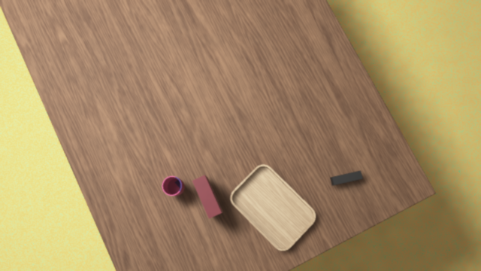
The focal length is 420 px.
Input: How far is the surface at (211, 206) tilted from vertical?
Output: Roughly 90°.
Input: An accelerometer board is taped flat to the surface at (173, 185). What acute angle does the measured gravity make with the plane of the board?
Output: Roughly 89°.
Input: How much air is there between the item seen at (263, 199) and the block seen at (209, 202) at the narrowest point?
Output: Roughly 3.0 cm.
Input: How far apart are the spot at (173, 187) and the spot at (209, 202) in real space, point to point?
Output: Roughly 14.4 cm.
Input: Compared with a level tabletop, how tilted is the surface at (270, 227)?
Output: Roughly 0°.
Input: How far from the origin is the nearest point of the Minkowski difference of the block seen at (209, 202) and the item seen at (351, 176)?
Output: Roughly 29.8 cm.
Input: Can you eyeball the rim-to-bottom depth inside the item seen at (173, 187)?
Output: Roughly 6.4 cm.
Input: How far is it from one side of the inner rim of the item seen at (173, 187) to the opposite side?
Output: Roughly 4.5 cm.
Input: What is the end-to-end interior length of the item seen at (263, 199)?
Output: Roughly 19.7 cm.
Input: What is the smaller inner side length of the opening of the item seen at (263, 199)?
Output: Roughly 13.0 cm.
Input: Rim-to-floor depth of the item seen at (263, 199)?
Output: Roughly 1.8 cm.
